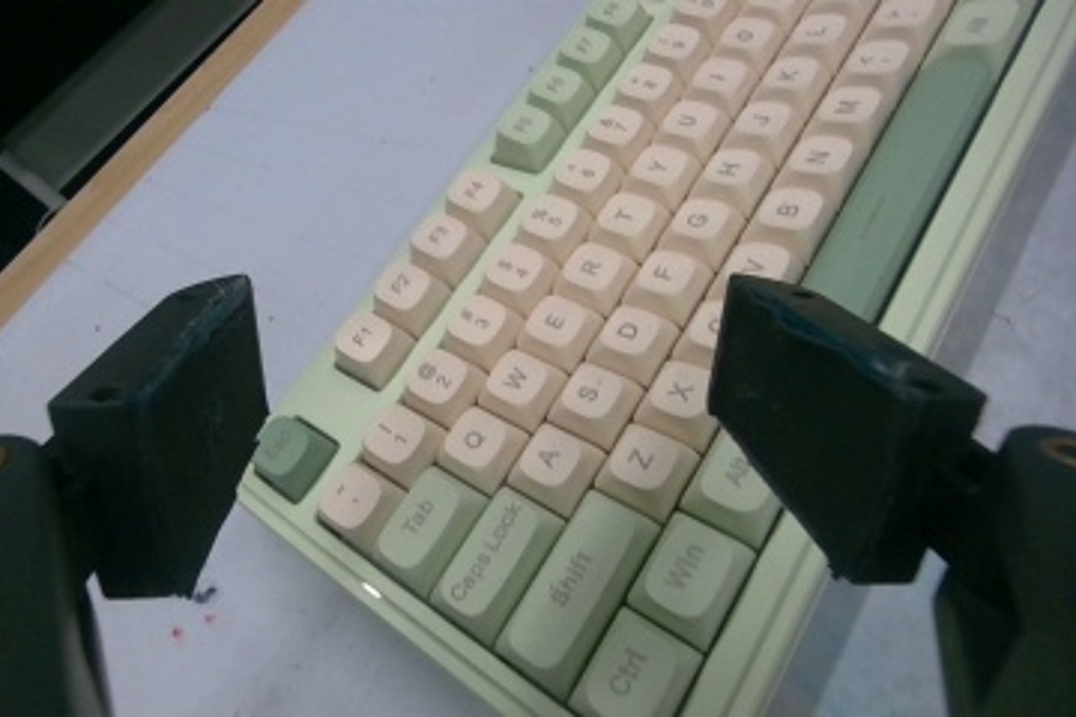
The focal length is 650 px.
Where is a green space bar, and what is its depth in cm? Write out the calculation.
Location: (883, 216)
Opposite edges: (873, 153), (942, 188)
Size in pixels = √((942 − 873)² + (188 − 153)²) = 77 px
Actual size ≈ 1.8 cm
Distance from the camera = focal length × actual size / size in pixels = 650 × 1.8 / 77 = 15.2 cm
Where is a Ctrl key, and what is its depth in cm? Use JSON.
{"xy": [641, 670], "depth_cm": 12.3}
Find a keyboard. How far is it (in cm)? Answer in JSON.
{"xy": [500, 470], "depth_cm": 15.7}
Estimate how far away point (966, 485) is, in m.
0.07
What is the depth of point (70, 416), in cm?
7.0
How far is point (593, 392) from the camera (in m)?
0.16
